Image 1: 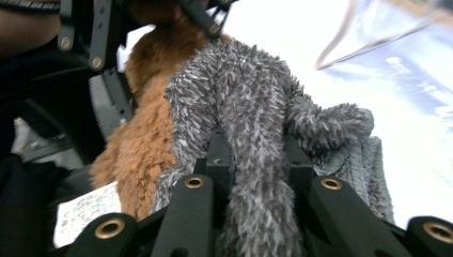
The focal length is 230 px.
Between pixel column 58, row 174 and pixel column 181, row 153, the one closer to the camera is pixel column 181, row 153.
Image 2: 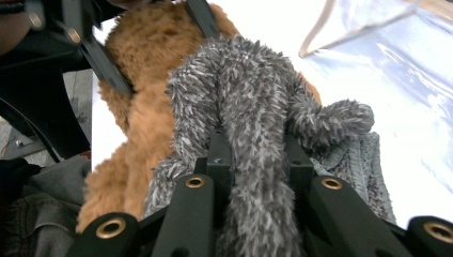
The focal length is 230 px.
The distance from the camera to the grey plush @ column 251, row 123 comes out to 0.08m.
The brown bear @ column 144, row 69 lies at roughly 0.17m from the camera.
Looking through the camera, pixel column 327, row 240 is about 0.06m away.
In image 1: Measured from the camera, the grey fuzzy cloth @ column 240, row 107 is 0.09m away.
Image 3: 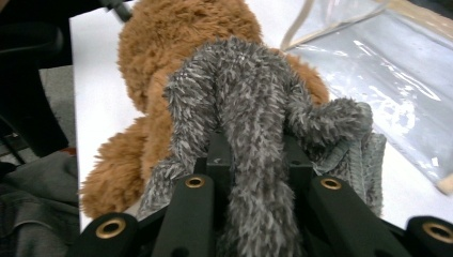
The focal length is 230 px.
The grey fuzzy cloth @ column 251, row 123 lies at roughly 0.08m from the camera.
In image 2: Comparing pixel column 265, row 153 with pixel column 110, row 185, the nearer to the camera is pixel column 265, row 153.
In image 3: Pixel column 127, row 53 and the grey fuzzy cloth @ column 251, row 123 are 0.15m apart.
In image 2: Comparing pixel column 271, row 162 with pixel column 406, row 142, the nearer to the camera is pixel column 271, row 162.
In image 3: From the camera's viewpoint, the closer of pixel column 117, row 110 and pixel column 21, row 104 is pixel column 117, row 110.
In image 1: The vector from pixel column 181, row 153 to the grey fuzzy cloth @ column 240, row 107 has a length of 0.03m.
